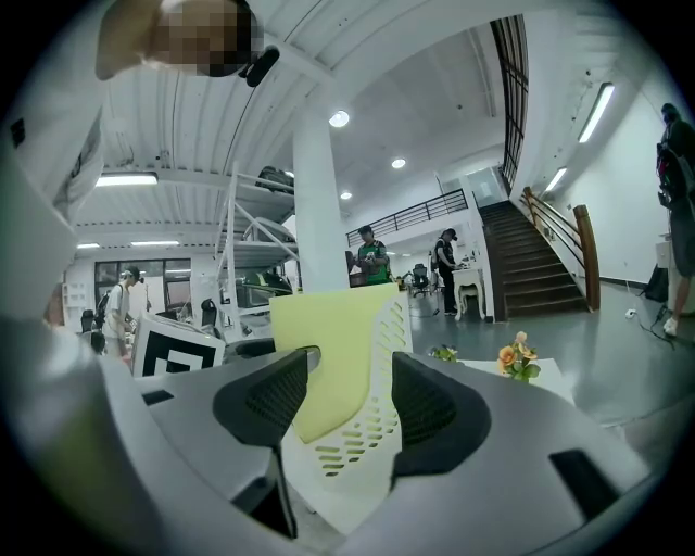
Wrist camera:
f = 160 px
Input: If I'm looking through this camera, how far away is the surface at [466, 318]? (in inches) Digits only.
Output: 85.3
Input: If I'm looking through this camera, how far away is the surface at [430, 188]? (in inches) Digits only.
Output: 239.5
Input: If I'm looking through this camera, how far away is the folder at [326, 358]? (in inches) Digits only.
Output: 8.2
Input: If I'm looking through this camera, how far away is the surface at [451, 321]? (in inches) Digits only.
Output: 87.6
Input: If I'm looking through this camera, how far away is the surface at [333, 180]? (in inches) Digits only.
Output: 46.8
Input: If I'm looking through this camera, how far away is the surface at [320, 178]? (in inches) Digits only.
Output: 43.5
